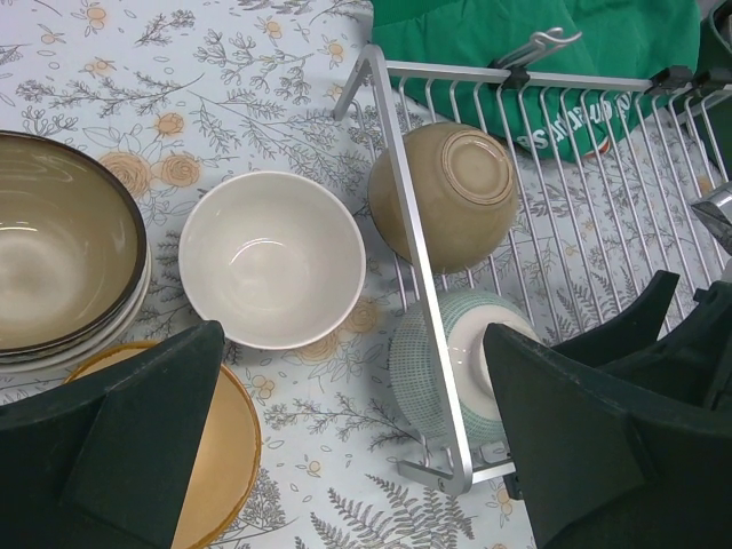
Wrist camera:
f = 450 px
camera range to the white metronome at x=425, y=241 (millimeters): not in the image
